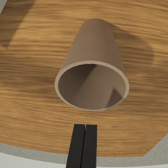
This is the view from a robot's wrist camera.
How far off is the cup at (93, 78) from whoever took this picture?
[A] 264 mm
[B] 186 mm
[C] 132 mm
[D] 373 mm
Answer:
[B]
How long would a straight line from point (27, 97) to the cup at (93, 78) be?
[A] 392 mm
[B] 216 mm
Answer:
[B]
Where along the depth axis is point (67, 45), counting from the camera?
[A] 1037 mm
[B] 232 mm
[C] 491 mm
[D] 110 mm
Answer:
[B]
